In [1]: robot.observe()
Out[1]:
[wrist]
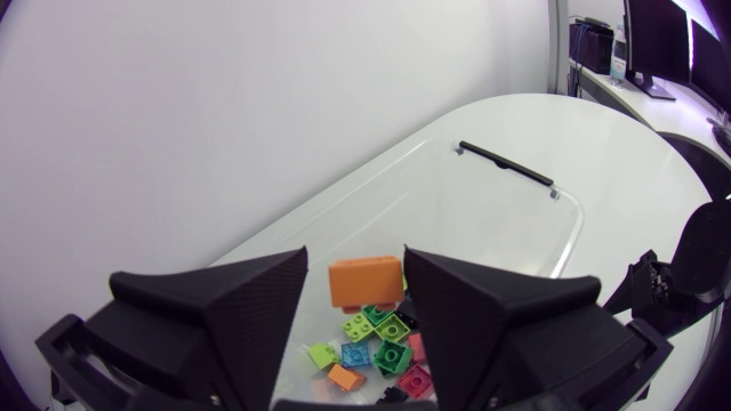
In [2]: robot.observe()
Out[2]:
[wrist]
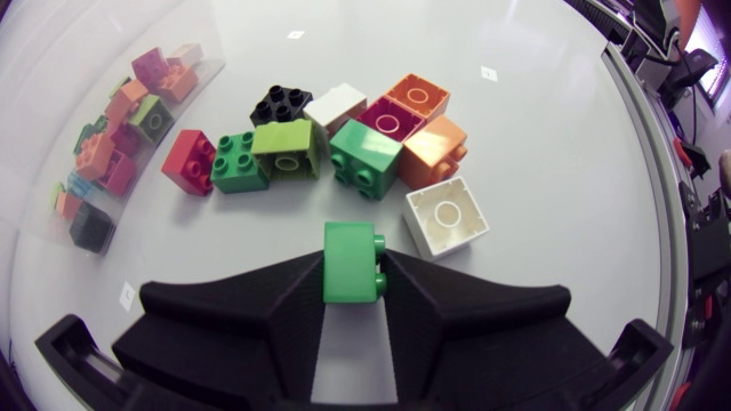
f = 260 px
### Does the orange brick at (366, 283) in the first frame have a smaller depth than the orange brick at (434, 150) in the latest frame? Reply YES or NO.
YES.

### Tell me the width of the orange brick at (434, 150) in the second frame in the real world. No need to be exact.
0.03m.

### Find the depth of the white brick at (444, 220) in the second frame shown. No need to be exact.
0.12m.

